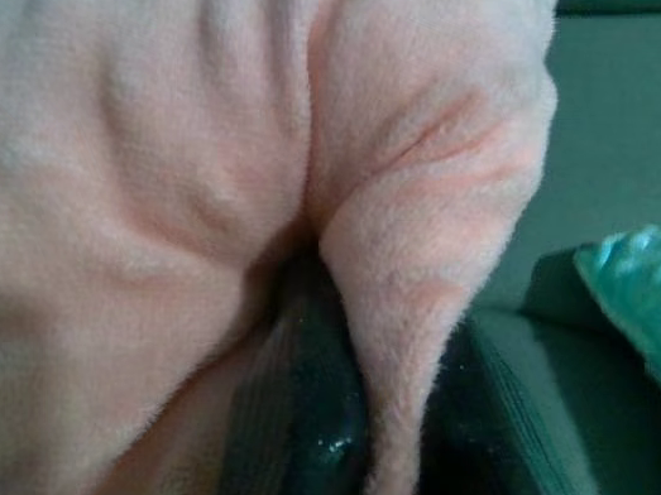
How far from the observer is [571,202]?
330 mm

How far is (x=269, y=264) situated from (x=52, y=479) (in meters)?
0.045

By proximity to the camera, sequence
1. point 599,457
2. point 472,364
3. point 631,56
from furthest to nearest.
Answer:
point 631,56, point 599,457, point 472,364

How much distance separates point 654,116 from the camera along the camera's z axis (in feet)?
1.208

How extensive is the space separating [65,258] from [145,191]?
0.015 m

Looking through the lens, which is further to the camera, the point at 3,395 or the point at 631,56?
the point at 631,56

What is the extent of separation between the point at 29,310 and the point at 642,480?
0.923 feet

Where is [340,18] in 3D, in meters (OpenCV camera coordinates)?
(0.001, -0.034, 0.075)

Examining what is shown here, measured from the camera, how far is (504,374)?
6.4cm

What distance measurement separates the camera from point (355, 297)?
0.214 ft

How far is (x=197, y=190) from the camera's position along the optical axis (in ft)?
0.251

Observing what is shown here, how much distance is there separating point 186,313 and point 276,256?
0.017m

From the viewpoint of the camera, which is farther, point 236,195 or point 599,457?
point 599,457

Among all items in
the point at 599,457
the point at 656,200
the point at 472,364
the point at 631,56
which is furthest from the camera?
the point at 631,56

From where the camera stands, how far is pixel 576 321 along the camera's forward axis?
0.976 feet

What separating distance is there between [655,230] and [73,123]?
1.025 ft

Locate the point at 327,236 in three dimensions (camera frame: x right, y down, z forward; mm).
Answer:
(0, -1, 75)

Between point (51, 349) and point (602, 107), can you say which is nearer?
point (51, 349)

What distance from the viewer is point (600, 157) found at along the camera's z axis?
349mm

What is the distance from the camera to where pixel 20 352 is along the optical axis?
2.80 inches

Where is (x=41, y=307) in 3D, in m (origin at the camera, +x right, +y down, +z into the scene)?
(-0.042, 0.009, 0.072)

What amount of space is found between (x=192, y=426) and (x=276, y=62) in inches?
2.24

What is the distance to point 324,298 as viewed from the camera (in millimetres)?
71
